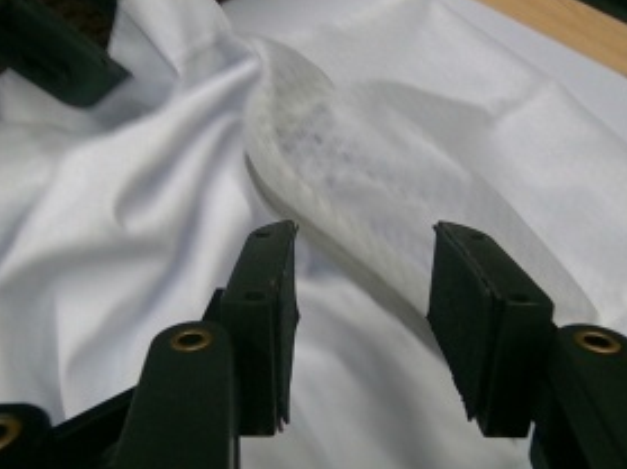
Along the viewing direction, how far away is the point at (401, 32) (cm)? 36.1 centimeters.
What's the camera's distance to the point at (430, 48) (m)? 0.354 meters.
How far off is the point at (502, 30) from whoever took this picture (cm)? 37.1 centimeters.
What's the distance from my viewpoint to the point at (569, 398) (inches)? 2.5 inches.
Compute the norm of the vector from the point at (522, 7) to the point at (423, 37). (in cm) 9.5 centimeters.
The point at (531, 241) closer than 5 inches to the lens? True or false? False.
